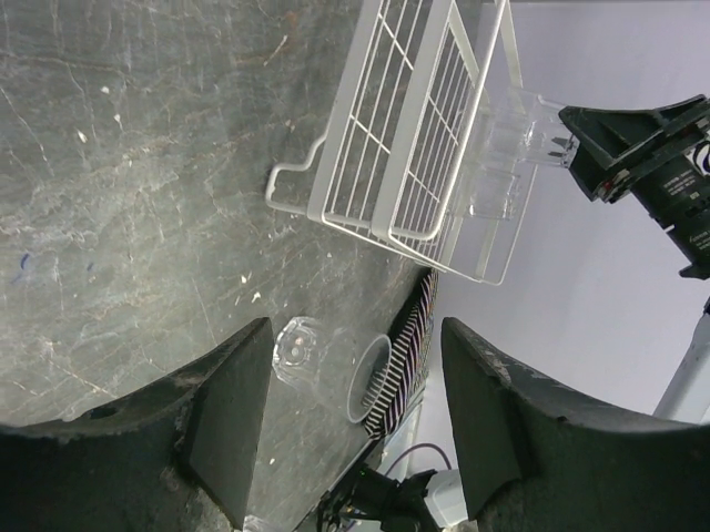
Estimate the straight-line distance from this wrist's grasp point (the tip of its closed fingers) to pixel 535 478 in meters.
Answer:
0.09

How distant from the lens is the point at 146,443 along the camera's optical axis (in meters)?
0.06

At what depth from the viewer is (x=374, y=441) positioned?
0.74 metres

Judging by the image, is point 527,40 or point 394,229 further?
point 527,40

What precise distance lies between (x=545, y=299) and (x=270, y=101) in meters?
0.65

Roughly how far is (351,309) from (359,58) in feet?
1.00

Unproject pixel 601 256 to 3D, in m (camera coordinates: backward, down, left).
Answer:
(-0.728, -0.015, -0.406)

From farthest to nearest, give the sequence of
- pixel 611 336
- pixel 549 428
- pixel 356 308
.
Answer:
1. pixel 611 336
2. pixel 356 308
3. pixel 549 428

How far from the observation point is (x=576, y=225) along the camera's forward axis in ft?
2.42

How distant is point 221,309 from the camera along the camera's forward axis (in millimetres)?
330

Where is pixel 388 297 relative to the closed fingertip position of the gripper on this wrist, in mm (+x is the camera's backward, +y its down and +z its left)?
(-489, 28, -42)

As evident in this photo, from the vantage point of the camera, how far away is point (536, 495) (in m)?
0.07

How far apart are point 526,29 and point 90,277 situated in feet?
2.45

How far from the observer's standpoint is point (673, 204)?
1.360ft

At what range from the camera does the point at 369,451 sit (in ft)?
2.37

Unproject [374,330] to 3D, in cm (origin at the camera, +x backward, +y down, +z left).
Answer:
(-62.1, 9.4, -1.8)

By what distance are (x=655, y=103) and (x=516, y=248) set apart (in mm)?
306

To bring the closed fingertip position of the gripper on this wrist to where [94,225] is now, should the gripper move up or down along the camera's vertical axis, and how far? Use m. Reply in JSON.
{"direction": "up", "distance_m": 0.040}

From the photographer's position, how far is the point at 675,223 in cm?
41.8

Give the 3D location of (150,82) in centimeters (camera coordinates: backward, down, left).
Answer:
(-23.4, -10.0, 11.6)

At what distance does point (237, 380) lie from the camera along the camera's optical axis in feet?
0.34

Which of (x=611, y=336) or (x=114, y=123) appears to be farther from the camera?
(x=611, y=336)

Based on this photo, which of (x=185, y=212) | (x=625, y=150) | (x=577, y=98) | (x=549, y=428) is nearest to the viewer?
(x=549, y=428)

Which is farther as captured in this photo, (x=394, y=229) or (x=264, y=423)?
(x=264, y=423)

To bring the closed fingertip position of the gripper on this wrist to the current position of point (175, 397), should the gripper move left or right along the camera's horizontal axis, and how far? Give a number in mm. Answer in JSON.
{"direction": "left", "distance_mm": 32}

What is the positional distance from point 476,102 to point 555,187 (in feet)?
1.74

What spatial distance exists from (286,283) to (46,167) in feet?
0.73
